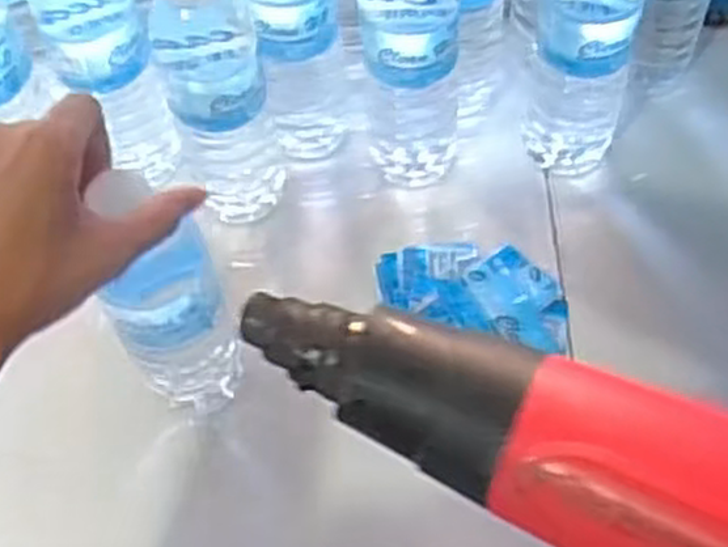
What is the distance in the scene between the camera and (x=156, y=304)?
0.507 metres

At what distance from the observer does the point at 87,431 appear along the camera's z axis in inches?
25.41

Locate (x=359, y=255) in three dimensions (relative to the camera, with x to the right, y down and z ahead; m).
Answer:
(-0.003, -0.012, 0.685)

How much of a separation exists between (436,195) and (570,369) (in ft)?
1.075

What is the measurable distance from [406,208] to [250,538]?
0.247m

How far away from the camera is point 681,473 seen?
369mm

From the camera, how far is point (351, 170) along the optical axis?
71.8cm

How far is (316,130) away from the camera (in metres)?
0.732

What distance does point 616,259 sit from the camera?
0.687 meters

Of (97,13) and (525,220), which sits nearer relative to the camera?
(97,13)

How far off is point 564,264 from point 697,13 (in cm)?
19.9

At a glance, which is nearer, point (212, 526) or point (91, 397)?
point (212, 526)

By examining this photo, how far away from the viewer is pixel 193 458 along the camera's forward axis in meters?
0.620

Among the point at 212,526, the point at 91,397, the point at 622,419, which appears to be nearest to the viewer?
the point at 622,419

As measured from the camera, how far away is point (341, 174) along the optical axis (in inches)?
28.24

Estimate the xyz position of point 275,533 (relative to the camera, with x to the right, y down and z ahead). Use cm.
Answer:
(-5.0, 14.6, 57.9)

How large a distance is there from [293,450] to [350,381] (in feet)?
0.661

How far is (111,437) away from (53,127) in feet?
0.936

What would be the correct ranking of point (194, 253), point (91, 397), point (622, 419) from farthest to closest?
point (91, 397) > point (194, 253) > point (622, 419)

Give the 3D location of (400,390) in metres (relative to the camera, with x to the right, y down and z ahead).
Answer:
(0.014, 0.045, 0.397)

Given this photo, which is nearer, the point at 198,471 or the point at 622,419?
the point at 622,419

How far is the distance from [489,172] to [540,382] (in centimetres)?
34.5

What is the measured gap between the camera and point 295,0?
0.610m
